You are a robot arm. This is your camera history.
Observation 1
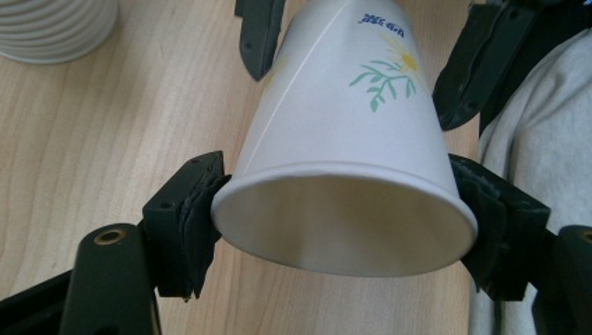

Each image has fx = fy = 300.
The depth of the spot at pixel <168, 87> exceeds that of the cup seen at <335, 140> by 11 cm.
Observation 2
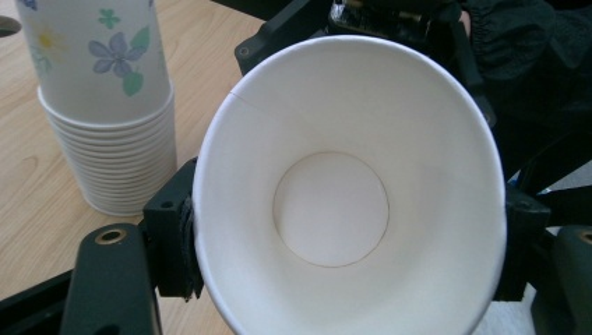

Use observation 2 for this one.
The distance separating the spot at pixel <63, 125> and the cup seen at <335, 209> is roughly 16 cm.
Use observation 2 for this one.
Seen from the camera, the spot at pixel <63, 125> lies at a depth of 17 cm.
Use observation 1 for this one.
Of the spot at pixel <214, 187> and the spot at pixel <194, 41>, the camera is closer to the spot at pixel <214, 187>.
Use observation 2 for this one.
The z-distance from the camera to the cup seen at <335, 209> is 11 cm.
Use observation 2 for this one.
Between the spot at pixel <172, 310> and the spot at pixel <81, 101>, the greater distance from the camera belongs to the spot at pixel <172, 310>.
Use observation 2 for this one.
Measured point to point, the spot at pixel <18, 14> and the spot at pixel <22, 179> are 15 cm apart.
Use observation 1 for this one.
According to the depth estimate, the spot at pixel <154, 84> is 17 cm from the camera.
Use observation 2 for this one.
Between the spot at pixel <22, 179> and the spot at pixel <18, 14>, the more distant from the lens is the spot at pixel <22, 179>.
